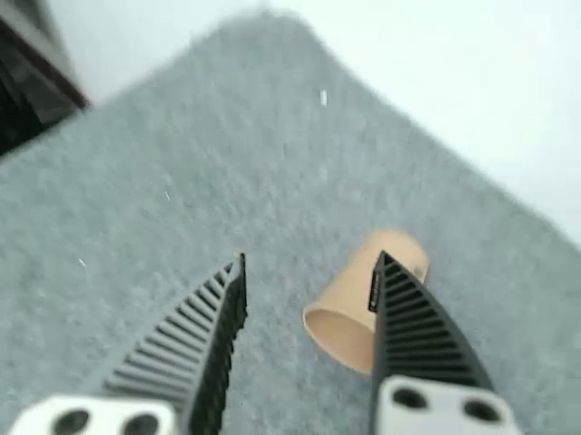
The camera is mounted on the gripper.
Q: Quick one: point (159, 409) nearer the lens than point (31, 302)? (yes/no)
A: yes
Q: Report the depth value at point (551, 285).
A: Its depth is about 15.6 inches.
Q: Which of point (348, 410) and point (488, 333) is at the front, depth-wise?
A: That's point (348, 410).
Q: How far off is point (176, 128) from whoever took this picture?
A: It's 16.7 inches away.
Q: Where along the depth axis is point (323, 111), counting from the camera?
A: Maybe 17.5 inches.
